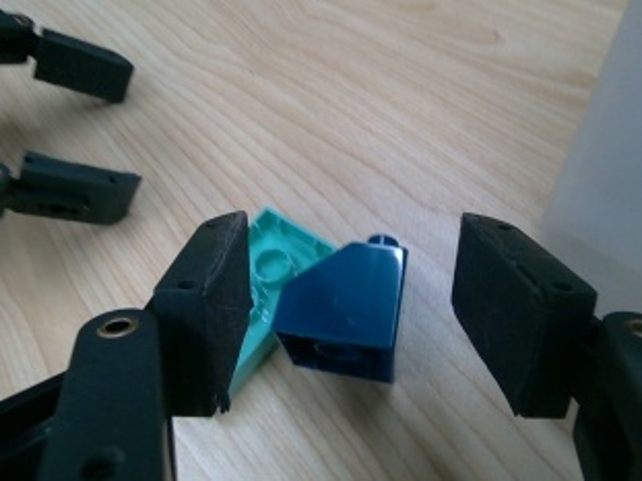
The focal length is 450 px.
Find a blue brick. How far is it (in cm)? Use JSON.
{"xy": [345, 312], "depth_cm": 11.4}
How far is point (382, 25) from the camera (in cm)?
23.0
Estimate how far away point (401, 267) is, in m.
0.12
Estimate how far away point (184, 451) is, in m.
0.13
